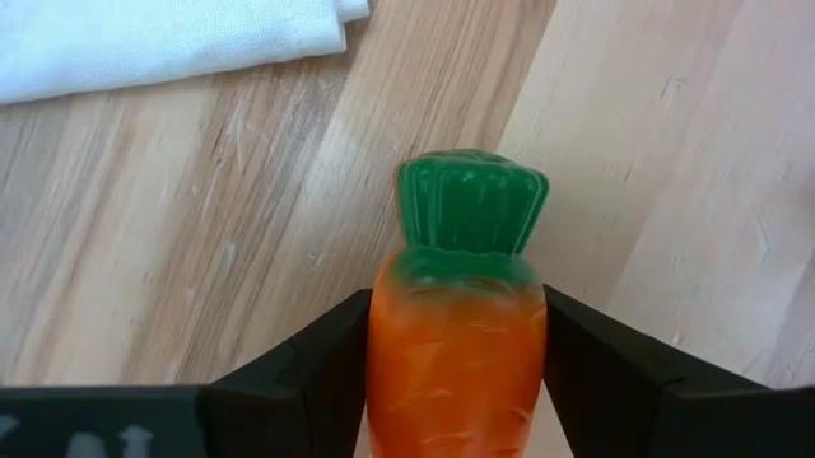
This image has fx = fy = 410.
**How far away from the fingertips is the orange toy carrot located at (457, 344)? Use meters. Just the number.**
0.029

